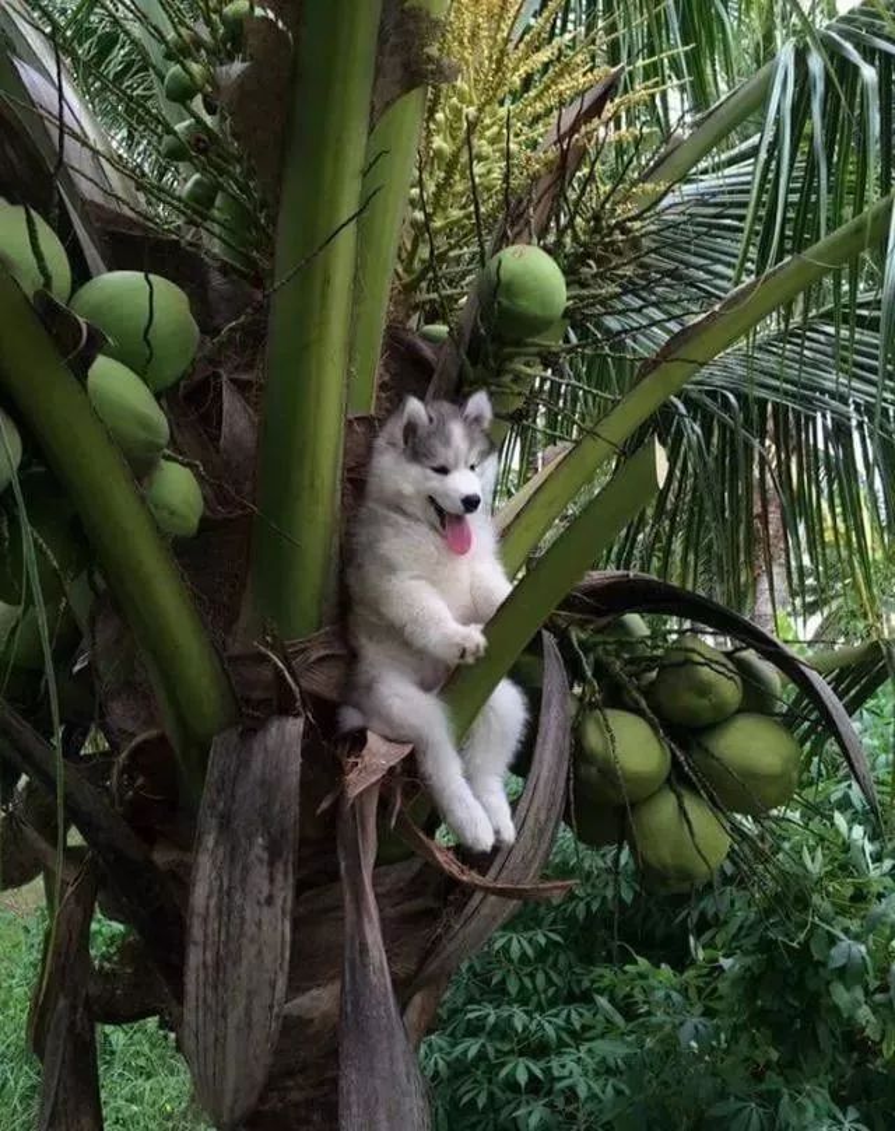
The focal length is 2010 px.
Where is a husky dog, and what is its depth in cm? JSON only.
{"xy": [434, 606], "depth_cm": 287.0}
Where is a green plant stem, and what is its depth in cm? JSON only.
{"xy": [555, 578], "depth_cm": 266.8}
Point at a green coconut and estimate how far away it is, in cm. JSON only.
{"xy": [141, 324], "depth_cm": 245.4}
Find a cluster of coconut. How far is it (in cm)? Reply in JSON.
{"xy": [681, 757], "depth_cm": 311.5}
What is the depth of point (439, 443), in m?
2.941
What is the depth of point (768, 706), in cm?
325.3
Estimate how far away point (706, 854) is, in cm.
308.3
